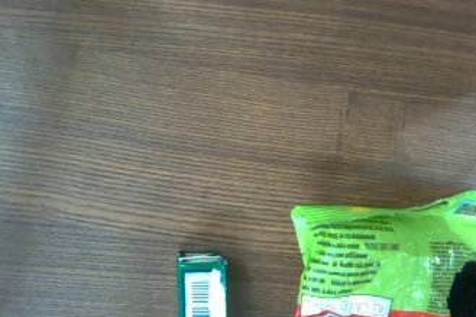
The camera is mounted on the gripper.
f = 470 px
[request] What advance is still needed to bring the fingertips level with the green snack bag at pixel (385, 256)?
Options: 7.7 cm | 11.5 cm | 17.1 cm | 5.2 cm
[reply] 11.5 cm
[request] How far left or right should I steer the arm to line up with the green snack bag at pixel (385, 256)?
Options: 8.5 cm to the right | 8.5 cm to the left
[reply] 8.5 cm to the right
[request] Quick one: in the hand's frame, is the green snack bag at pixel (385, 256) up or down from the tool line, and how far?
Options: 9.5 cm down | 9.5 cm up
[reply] 9.5 cm down
